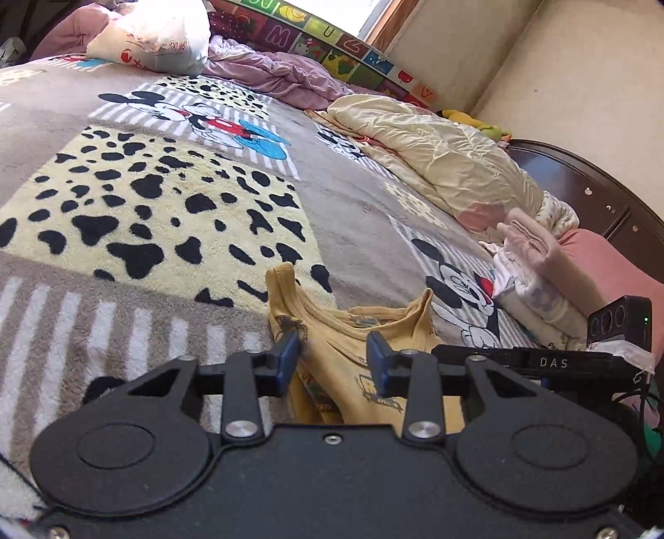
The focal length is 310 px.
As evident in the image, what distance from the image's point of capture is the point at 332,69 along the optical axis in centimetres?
131.9

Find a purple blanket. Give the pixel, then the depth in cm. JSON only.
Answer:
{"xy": [270, 70], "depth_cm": 91.5}

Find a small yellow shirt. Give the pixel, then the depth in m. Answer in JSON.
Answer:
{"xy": [332, 331], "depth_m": 0.198}

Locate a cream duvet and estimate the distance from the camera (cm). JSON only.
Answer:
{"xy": [436, 157], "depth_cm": 81.1}

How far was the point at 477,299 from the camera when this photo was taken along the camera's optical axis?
0.445 metres

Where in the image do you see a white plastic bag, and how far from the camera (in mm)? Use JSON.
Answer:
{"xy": [157, 37], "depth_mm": 533}

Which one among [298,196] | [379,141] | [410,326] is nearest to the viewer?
[410,326]

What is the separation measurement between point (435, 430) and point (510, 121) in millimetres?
1877

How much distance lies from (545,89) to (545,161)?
520 millimetres

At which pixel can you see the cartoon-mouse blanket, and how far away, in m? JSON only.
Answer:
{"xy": [165, 207], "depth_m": 0.236}

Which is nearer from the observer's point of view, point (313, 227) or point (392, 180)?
point (313, 227)

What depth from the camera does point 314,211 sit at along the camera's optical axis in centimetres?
38.1

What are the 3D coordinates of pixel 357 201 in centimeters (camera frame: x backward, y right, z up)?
(-49.2, 3.8, 10.6)

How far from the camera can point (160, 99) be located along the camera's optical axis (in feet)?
1.494

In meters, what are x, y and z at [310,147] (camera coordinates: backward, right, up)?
(-0.626, -0.049, 0.255)

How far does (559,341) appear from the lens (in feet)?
1.457

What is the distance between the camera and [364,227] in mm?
425

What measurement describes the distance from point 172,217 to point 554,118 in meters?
1.736

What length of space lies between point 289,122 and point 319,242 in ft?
1.792

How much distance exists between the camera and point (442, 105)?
157.6 cm

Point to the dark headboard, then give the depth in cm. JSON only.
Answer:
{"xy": [581, 182], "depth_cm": 98.0}

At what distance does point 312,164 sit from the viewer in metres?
0.538

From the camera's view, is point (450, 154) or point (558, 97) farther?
point (558, 97)
